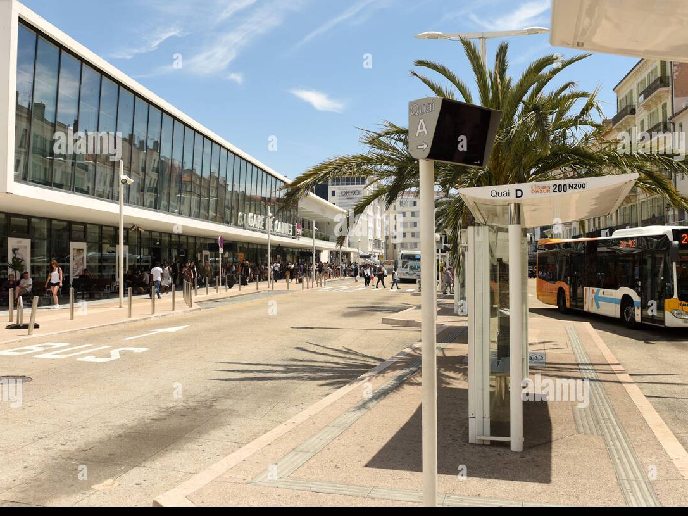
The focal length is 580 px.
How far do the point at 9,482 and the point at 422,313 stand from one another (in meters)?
3.92

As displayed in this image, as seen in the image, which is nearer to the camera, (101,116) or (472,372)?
(472,372)

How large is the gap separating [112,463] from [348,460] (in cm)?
211

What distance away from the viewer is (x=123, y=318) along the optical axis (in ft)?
59.4

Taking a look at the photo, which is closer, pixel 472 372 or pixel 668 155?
pixel 472 372

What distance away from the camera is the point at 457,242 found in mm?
11647

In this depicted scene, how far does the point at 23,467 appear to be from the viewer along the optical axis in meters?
5.15

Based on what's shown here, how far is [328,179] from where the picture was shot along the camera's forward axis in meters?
11.3

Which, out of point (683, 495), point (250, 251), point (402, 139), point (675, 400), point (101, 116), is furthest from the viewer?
point (250, 251)

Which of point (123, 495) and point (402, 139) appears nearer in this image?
point (123, 495)

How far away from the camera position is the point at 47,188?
20055 mm

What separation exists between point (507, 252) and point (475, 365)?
1.65 m

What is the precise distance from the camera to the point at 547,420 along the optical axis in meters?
6.40

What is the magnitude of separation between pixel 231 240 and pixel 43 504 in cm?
4284

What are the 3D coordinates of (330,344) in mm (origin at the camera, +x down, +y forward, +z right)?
(1948, 13258, -308)

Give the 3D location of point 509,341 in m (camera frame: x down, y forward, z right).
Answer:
(0.81, 5.62, 1.61)

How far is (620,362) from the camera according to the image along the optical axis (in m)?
10.6

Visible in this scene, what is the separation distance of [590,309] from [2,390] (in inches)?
688

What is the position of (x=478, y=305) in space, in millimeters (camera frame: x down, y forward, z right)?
(442, 5399, 1258)

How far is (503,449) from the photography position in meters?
5.35

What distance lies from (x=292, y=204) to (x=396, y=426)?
5.91m

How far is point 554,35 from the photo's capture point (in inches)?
109

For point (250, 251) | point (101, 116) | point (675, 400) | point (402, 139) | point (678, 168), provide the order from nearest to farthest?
point (675, 400)
point (678, 168)
point (402, 139)
point (101, 116)
point (250, 251)
